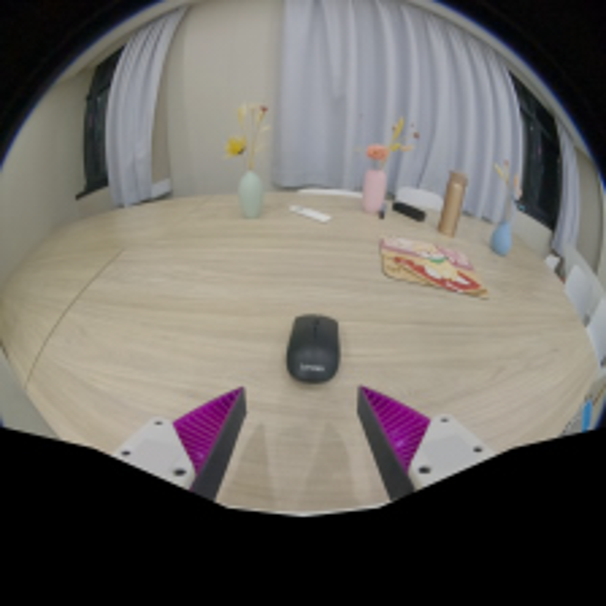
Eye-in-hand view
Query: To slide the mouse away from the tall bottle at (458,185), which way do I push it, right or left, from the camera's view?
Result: left
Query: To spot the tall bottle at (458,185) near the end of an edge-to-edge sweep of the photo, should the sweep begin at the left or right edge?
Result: left
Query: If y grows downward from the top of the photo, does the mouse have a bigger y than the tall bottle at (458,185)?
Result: yes
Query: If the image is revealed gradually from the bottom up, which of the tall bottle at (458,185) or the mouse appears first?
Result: the mouse
